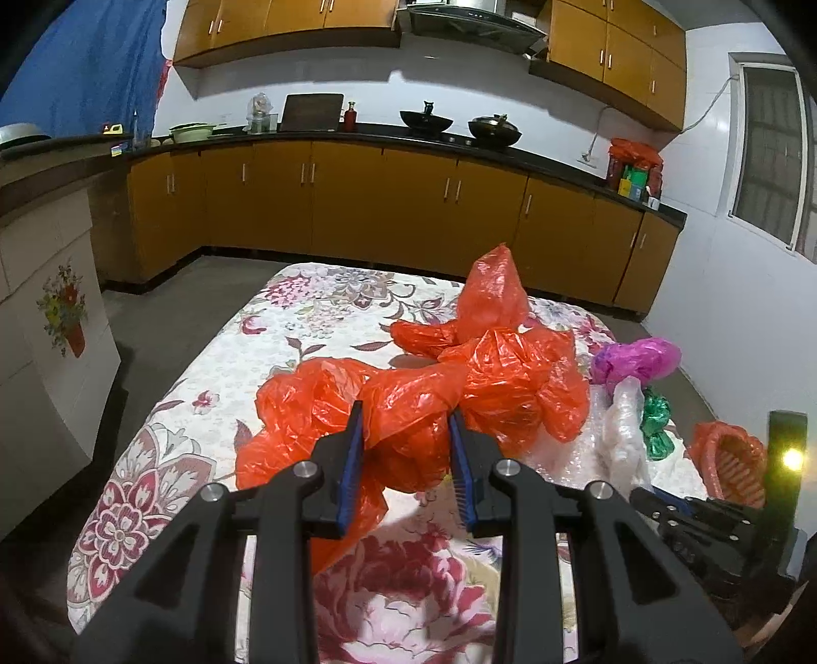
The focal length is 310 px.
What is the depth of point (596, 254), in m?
1.573
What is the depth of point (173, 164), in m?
1.177
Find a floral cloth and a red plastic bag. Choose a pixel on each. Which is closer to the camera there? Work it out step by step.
Floral cloth: pixel (415, 593), depth ≈ 13.4 cm
Red plastic bag: pixel (491, 298), depth ≈ 21.8 cm
Comparison: 13.4 < 21.8
Answer: floral cloth
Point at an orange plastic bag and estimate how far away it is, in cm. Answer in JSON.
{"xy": [407, 404], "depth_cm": 10.6}
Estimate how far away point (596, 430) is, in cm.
25.7
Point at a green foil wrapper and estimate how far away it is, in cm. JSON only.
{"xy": [656, 406], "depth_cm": 25.1}
